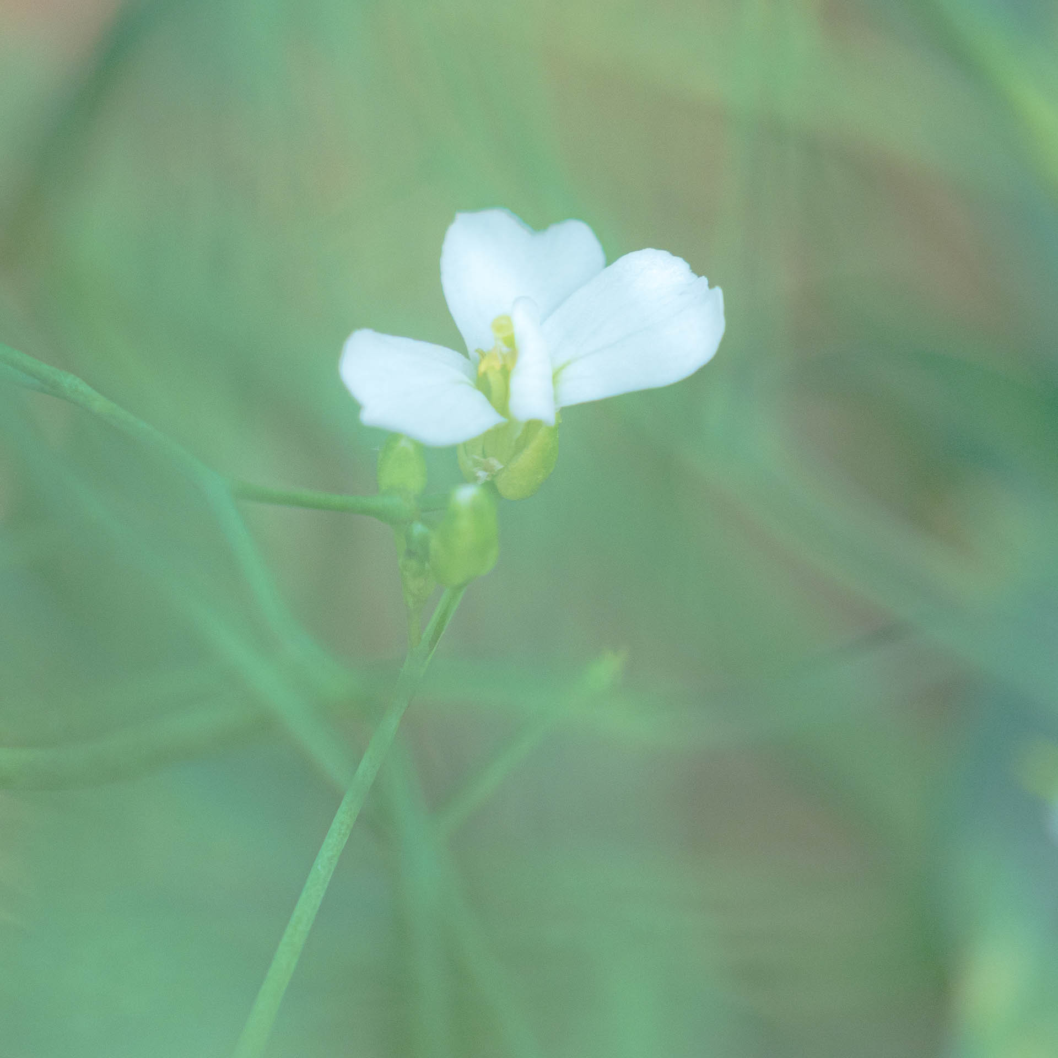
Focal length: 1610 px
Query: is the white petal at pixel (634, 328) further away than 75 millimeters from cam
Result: No.
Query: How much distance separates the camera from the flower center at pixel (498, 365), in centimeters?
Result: 4.7 centimeters.
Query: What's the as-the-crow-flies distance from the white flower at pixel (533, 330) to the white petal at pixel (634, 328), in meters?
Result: 0.003 meters.
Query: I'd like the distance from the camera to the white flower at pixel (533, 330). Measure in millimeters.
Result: 44 millimeters.
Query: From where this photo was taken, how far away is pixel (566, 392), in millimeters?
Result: 45 millimeters.
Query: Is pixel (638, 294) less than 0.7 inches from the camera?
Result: No.
